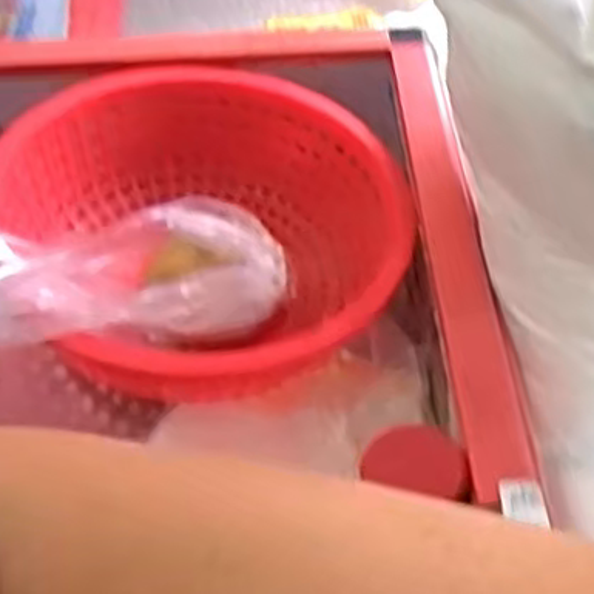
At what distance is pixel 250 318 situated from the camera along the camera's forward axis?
780 millimetres

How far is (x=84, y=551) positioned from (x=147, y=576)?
0.058 feet

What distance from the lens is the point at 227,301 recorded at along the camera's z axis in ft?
2.532

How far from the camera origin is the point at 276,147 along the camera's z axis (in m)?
0.918

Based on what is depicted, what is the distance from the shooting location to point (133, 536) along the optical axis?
0.837 feet

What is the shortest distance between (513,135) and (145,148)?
42.6cm

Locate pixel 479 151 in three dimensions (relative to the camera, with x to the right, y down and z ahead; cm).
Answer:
(11.9, -9.5, 64.2)

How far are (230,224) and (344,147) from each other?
0.629ft

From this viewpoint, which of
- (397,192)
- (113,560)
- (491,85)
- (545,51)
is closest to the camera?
(113,560)

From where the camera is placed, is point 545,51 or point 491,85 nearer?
point 545,51

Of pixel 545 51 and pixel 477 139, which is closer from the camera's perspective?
pixel 545 51

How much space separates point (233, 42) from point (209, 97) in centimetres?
6.0

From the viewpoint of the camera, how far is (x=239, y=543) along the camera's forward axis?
9.47 inches

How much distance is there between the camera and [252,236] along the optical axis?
742 millimetres

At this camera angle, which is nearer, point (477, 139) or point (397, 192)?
point (477, 139)

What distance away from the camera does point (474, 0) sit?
1.725 feet

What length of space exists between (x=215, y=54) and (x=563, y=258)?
1.323ft

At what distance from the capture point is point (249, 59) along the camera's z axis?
0.911 meters

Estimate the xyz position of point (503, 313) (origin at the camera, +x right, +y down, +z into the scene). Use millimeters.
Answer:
(157, 12, 756)

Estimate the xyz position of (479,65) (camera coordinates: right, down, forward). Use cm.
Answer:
(10.7, -13.6, 57.0)

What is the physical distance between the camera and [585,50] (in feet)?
1.572

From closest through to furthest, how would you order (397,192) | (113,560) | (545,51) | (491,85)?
(113,560), (545,51), (491,85), (397,192)

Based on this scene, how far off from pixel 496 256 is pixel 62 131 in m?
0.388
